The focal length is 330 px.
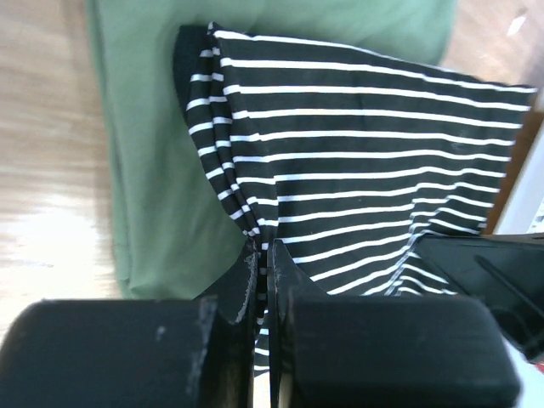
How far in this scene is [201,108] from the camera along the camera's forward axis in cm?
15.8

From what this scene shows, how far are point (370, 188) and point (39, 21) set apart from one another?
181 mm

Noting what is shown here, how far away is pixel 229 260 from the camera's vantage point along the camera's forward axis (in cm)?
20.5

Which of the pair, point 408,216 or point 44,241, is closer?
point 44,241

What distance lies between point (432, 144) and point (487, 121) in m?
0.048

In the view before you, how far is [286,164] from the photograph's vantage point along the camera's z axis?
177mm

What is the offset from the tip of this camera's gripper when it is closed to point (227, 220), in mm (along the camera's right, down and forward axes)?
(-24, -10, 50)

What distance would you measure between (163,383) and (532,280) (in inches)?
9.00

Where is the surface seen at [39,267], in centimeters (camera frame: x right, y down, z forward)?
(-12.1, 3.2, 17.1)

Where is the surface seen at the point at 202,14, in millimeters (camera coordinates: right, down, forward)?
(-34, -92, 159)

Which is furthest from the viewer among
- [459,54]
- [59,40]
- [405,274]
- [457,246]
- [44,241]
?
[459,54]

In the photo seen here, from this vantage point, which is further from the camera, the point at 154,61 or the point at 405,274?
the point at 405,274

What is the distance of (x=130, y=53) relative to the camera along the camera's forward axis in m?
0.150

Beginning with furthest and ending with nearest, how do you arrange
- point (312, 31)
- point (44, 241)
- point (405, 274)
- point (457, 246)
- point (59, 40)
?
point (405, 274)
point (457, 246)
point (312, 31)
point (44, 241)
point (59, 40)

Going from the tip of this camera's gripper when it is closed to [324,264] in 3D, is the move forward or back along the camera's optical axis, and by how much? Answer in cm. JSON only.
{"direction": "forward", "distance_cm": 4.9}

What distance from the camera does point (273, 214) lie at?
15.7 cm

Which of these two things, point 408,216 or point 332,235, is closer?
point 332,235

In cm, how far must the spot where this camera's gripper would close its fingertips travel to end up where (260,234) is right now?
0.7

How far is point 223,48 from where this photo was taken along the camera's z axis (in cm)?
15.1

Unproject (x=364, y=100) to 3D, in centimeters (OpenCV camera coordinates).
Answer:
(5.1, -5.9, 18.7)

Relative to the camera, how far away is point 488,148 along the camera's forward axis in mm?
229

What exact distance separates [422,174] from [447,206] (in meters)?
0.035

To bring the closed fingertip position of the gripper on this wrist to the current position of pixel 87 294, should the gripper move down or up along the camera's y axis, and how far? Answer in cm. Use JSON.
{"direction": "down", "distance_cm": 3.3}

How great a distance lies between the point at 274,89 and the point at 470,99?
0.456 ft

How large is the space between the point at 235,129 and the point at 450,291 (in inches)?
6.82

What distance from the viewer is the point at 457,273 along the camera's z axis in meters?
0.212

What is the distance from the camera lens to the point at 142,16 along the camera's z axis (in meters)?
0.147
